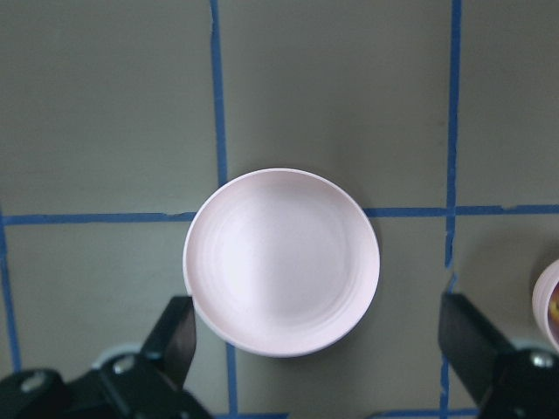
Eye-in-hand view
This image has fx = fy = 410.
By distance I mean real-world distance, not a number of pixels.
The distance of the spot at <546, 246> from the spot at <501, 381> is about 41 cm.
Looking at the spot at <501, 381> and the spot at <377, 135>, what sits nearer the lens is the spot at <501, 381>.
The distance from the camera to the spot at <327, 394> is 46 cm.
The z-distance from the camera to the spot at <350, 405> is 46 cm.
